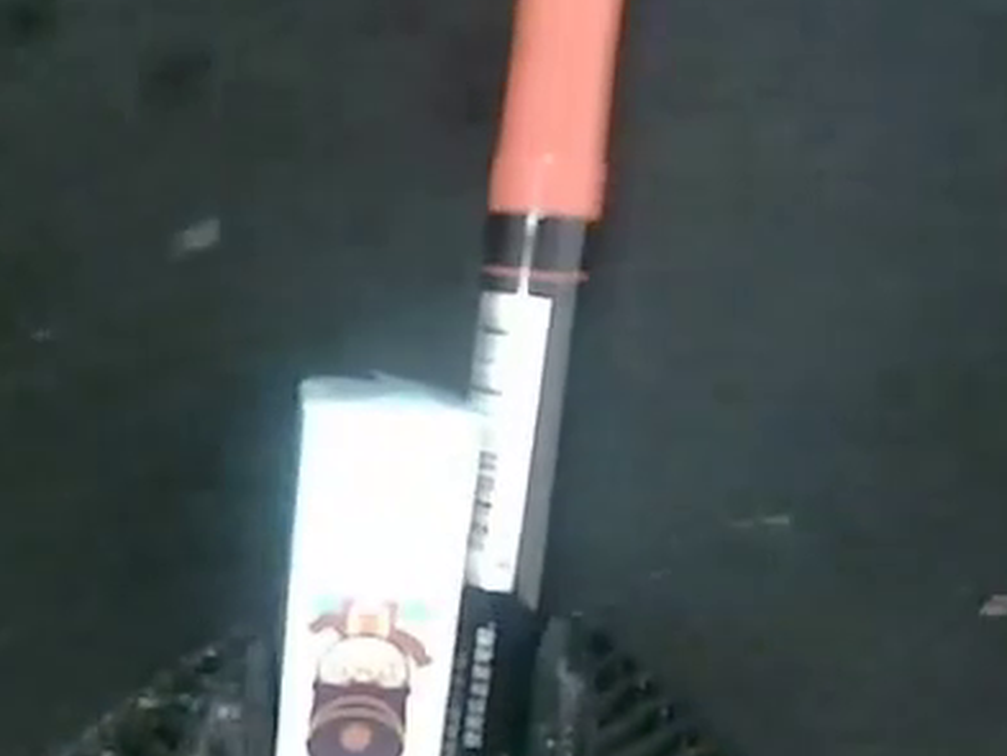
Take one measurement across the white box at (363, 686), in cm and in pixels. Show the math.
True span ≈ 1.6 cm
Edge pixels: (283, 680), (447, 693)
Span in pixels = √((447 − 283)² + (693 − 680)²) = 165 px
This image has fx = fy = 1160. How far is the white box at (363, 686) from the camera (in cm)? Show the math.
Distance from the camera = focal length × true span / span in pixels = 1160 × 1.6 / 165 = 11.2 cm
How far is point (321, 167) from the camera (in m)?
0.111
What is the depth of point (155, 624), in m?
0.123
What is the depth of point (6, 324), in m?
0.114
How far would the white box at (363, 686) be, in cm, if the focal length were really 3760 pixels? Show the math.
Distance from the camera = focal length × true span / span in pixels = 3760 × 1.6 / 165 = 36.5 cm
